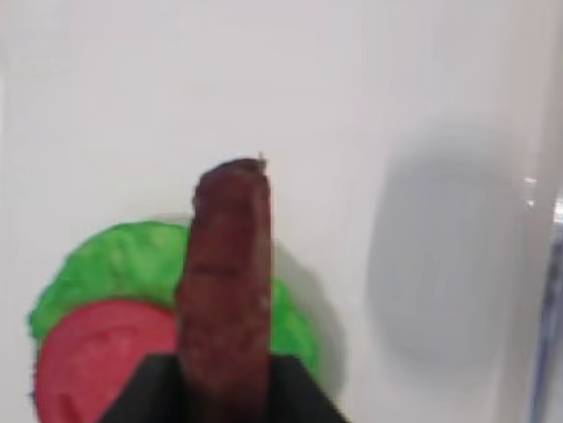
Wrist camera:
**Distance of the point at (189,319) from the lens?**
10.7 cm

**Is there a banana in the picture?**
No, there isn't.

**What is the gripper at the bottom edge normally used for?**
It is used for grasping and holding objects so they can be moved.

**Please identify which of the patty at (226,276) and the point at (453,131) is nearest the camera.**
the patty at (226,276)

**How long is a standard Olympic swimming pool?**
A standard Olympic swimming pool is 50 metres long.

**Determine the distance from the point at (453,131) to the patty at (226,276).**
18.6 cm

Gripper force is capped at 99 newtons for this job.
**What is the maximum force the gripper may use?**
99 newtons

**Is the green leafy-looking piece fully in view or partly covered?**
It is partly covered by the things in front of it.

